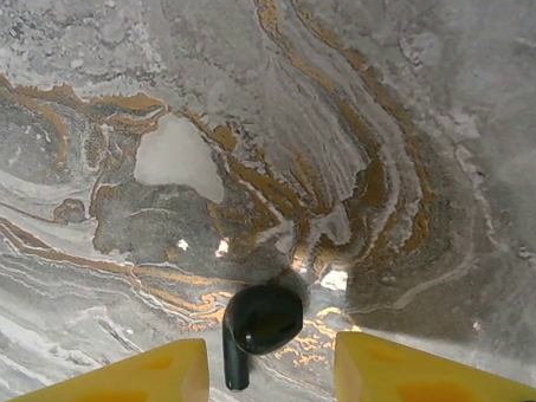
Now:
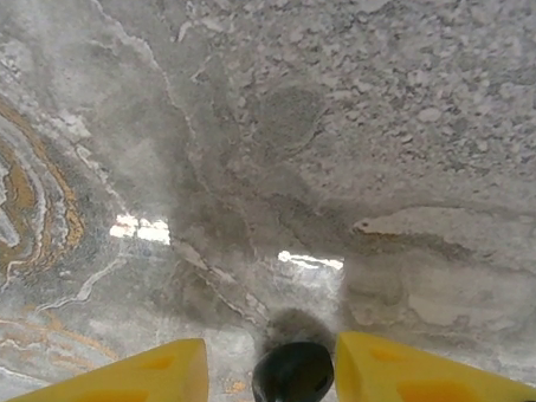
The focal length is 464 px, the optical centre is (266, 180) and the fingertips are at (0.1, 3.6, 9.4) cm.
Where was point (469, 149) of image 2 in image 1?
out of view
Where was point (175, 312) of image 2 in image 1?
[504, 333]
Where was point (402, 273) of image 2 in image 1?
out of view
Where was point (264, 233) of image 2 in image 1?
out of view
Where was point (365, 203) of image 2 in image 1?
out of view
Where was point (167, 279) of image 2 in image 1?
[508, 297]
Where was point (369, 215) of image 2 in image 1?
out of view
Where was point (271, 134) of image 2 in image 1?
out of view
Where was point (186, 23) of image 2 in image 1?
out of view
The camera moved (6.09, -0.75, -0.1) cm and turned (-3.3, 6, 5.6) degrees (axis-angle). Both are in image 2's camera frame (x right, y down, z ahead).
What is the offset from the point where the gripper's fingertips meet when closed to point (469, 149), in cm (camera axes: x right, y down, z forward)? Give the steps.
In image 1: out of view, so can't triangulate
Depth by eye ~ 7.8 cm
Right of the camera = (x - centre x) * depth / focal length = (469 - 266) * 7.8 / 464 = 3.4 cm
Down from the camera = (y - centre y) * depth / focal length = (149 - 180) * 7.8 / 464 = -0.5 cm
From the fingertips = (right, down, depth) - fingertips = (3.4, -0.5, 7.8) - (0.1, 3.6, 9.4) = (3.3, -4.1, -1.6) cm
Would closing now pinch that exact spot? no
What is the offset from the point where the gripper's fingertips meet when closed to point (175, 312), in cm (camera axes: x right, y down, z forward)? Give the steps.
In image 1: (504, 333)
Lens distortion: small
Without the rotation = (504, 333) rotated by (3.3, -6, -5.6) degrees = (454, 277)
Parallax in x = 454 - 175 = 279 px
Pixels from centre = 454 - 266 = 188 px
Depth = (focal length * move right - pixels from centre * move ahead) / parallax = (464 * 6.09 - 188 * (-0.1)) / 279 = (2825.76 - (-18.8)) / 279 = 2844.56 / 279 = 10.2 cm
Right of the camera = (x - centre x) * depth / focal length = (175 - 266) * 10.2 / 464 = -2.0 cm
Down from the camera = (y - centre y) * depth / focal length = (312 - 180) * 10.2 / 464 = 2.9 cm
From the fingertips = (right, down, depth) - fingertips = (-2.0, 2.9, 10.2) - (0.1, 3.6, 9.4) = (-2.1, -0.7, 0.8) cm
Would closing now pinch that exact spot? maybe
